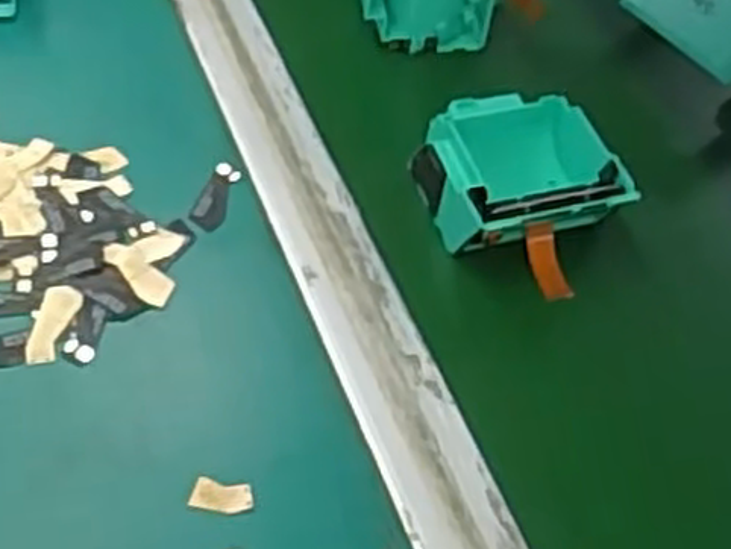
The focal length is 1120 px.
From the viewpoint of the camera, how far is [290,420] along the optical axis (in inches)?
16.19

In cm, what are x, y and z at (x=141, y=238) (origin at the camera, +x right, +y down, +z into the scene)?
(-9.0, -1.4, 45.6)

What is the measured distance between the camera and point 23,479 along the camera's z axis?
0.391 metres

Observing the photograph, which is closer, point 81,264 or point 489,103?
point 81,264

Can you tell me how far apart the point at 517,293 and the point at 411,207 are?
0.205 feet

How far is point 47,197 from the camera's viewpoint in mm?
463

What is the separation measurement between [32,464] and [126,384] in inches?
1.72

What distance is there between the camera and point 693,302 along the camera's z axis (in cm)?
48.1

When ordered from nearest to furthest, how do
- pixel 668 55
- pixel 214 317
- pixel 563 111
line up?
pixel 214 317, pixel 563 111, pixel 668 55

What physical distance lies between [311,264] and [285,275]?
0.012 meters

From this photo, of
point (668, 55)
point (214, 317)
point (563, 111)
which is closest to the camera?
point (214, 317)

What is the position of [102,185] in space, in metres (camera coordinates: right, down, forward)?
(-0.110, -0.037, 0.470)

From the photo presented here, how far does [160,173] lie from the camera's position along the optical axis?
0.481 m

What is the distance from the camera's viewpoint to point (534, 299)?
0.479m

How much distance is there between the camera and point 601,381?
463 mm

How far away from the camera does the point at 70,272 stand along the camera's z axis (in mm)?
441

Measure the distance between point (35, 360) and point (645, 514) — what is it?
239mm

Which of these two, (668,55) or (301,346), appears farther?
(668,55)

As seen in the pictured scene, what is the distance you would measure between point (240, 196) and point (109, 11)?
144mm

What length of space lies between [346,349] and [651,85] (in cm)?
24.1

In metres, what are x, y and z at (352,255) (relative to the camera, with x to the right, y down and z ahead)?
(-0.005, -0.008, 0.463)

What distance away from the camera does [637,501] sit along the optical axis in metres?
0.440

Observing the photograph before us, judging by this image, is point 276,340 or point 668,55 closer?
point 276,340
